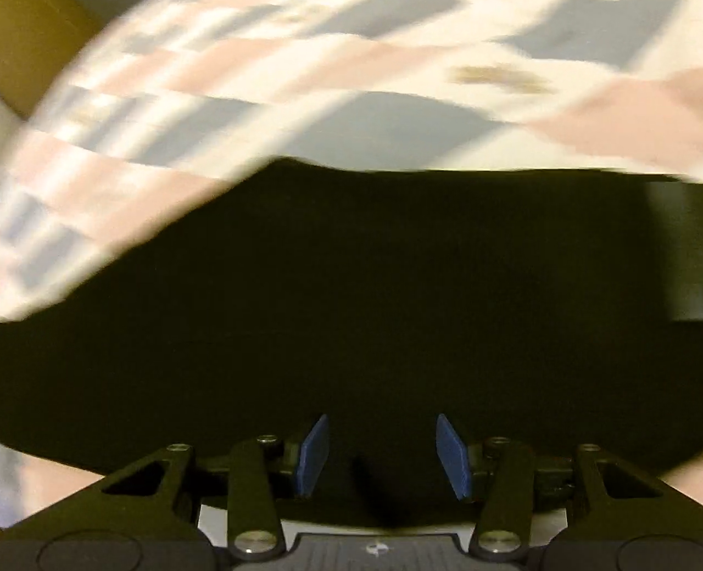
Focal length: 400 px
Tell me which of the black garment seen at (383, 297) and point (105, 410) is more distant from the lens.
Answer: point (105, 410)
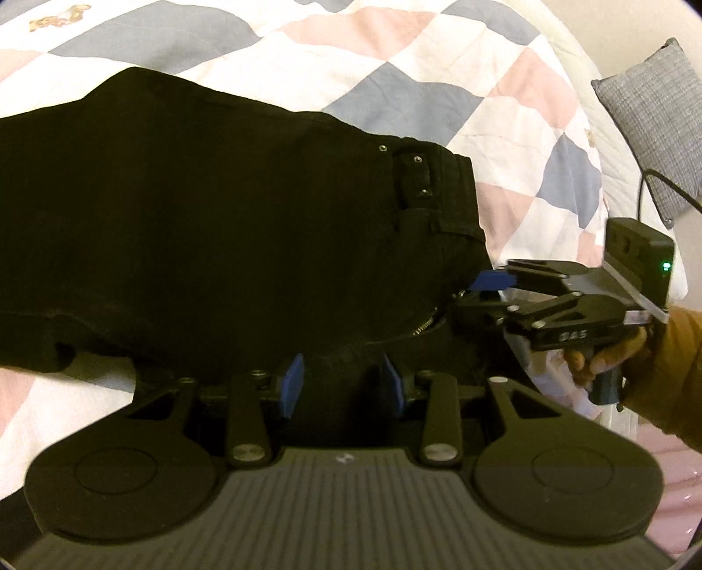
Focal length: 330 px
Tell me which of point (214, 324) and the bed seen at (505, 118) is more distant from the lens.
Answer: bed seen at (505, 118)
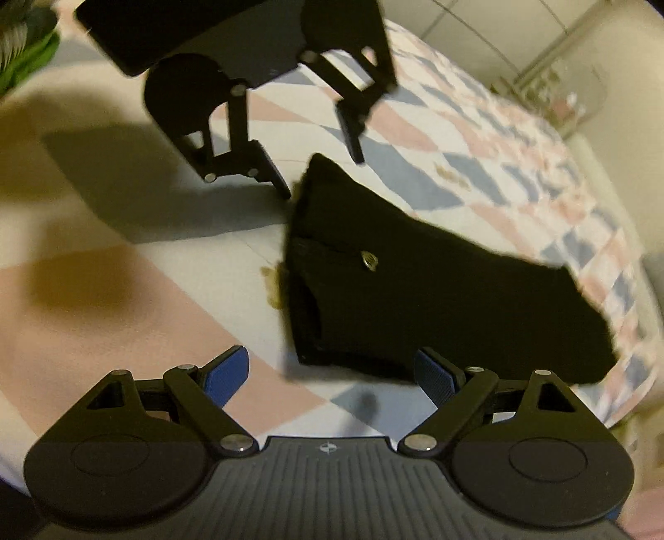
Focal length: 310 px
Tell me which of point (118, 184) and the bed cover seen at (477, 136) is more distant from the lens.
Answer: bed cover seen at (477, 136)
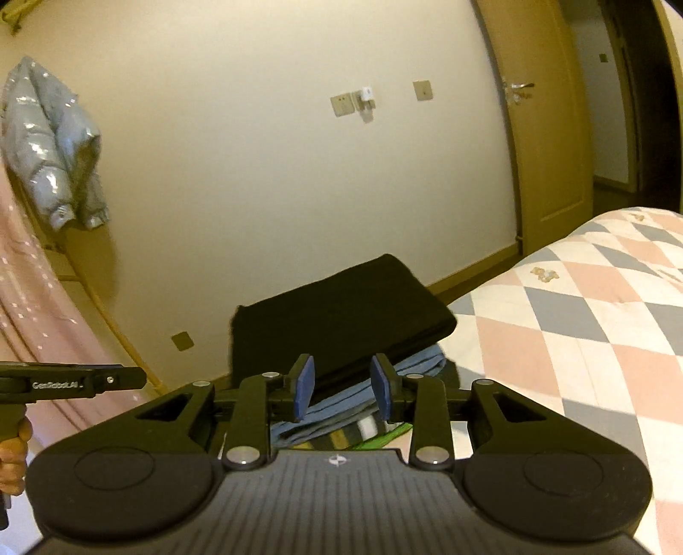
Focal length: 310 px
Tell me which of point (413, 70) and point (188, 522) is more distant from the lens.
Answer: point (413, 70)
